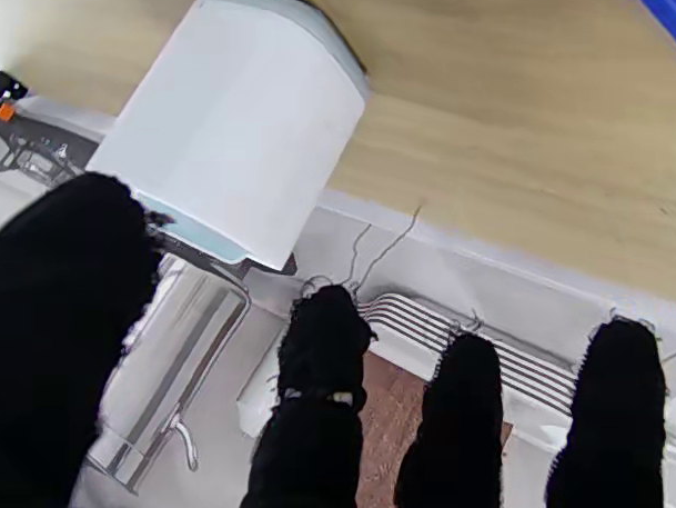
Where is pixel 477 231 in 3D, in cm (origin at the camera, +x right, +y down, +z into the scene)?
(12.4, -2.0, 52.1)

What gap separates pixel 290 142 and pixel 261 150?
1.6 centimetres

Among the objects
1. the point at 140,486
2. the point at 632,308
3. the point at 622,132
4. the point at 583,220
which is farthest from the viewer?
the point at 140,486

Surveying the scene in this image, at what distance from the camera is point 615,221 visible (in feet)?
1.164

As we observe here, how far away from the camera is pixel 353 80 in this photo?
301 millimetres

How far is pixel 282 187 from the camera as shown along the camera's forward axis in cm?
28.7

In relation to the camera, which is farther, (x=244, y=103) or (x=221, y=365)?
(x=221, y=365)

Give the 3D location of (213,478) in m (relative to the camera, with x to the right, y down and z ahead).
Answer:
(-0.123, 0.226, 0.643)

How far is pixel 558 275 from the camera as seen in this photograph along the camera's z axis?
1.601ft

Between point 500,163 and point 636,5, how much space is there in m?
0.183

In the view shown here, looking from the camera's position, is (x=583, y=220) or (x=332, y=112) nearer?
(x=332, y=112)

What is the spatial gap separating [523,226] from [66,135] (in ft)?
2.540

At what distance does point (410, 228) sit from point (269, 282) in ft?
0.631

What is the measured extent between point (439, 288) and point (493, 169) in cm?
18.9

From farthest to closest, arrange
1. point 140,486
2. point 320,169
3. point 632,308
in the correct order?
point 140,486 → point 632,308 → point 320,169

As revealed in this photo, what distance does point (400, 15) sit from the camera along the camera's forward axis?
260 millimetres

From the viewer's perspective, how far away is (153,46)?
19.14 inches

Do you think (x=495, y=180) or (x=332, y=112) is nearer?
(x=332, y=112)

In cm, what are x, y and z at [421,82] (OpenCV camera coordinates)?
(4.4, -9.0, 31.1)

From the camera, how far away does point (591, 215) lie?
36.4 cm

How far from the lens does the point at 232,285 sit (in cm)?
71.6

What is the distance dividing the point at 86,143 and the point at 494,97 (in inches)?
31.61

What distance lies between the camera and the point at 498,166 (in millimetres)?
364
